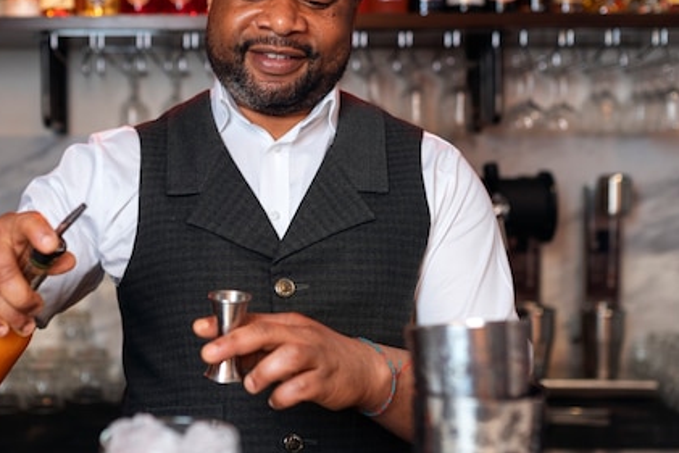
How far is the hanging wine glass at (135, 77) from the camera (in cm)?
289.5
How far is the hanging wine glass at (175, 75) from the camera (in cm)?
290.6
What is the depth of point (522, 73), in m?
2.84
